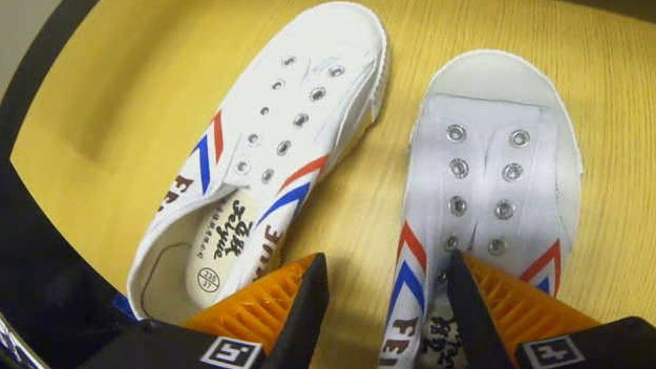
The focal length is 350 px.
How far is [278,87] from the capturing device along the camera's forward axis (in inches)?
6.45

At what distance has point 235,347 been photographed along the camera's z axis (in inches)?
3.25

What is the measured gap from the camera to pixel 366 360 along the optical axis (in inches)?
6.08

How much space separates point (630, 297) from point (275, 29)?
11.80 inches

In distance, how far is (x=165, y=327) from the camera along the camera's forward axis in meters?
0.087

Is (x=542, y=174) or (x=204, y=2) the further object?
(x=204, y=2)

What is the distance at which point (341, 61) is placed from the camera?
15.6 centimetres

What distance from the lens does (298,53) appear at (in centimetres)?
16.6

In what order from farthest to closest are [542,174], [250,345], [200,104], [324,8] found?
[200,104] > [324,8] > [542,174] > [250,345]

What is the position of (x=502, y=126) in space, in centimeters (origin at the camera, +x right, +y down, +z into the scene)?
(7.5, -2.7, 12.8)

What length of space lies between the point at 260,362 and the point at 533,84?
166 mm

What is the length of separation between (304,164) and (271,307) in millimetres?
69

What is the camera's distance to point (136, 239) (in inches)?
8.43

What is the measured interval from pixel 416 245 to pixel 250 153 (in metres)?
0.092

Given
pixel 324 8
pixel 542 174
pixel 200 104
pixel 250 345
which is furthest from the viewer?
pixel 200 104

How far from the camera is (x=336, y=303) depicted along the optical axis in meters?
0.165

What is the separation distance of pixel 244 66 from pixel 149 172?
0.111 meters

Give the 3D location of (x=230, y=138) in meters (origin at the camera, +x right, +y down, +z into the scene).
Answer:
(-0.050, -0.024, 0.164)

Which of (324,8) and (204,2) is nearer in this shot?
(324,8)

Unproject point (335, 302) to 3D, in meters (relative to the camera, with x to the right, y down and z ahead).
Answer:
(0.001, 0.070, 0.165)

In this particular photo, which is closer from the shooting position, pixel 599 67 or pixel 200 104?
pixel 599 67

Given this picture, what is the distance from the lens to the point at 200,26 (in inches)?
9.54

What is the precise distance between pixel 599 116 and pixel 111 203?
1.130 feet
